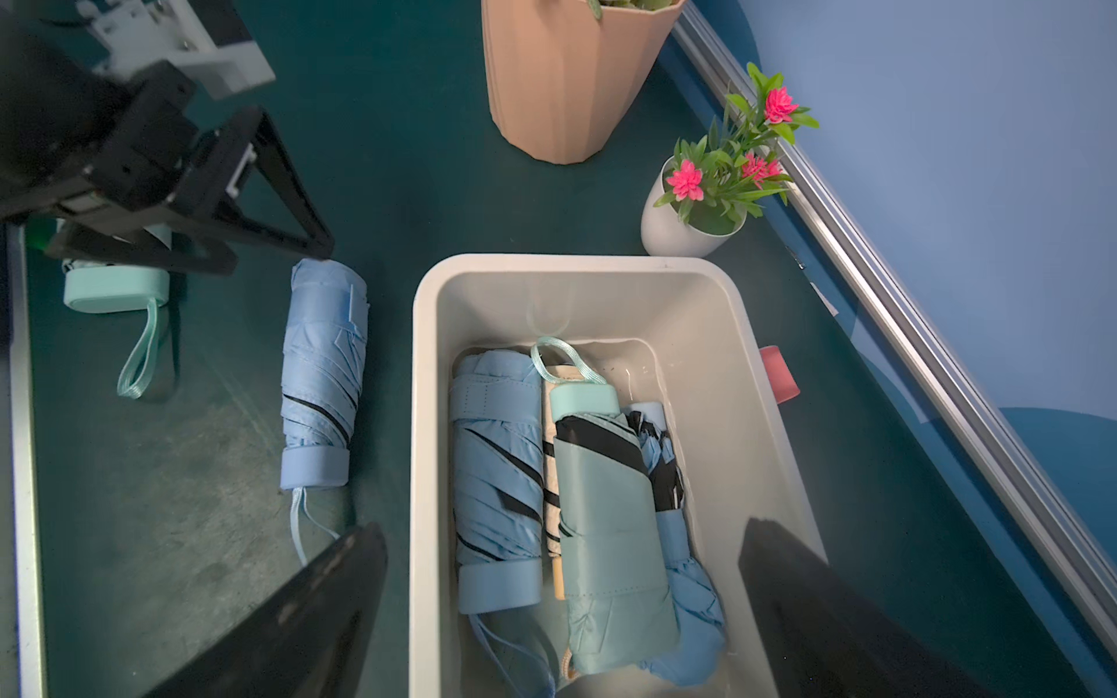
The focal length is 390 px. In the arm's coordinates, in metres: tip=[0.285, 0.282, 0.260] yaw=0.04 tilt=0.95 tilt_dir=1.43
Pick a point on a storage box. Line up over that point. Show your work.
Storage box: at (653, 318)
Where the gripper would land: (495, 549)
Gap right in the picture ≈ 0.116 m
Gap up in the picture ≈ 0.161 m
Picture right, in the arm's axes = (cos(yaw), sin(yaw)) = (cos(0.04), sin(0.04)) = (0.999, 0.040)
Picture up, in the arm's axes = (-sin(yaw), cos(yaw)) = (-0.040, 0.999)
Move = gap right · picture right + gap up · picture up = 0.116 · (0.999, 0.040) + 0.161 · (-0.040, 0.999) = (0.109, 0.165) m
Goal = tip + move = (0.285, 0.282) + (0.109, 0.165) = (0.394, 0.447) m
Length of the move = √(0.109² + 0.165²) = 0.198 m
Lined up to begin with (within 0.02 m)? 0.198 ≥ 0.02, so no
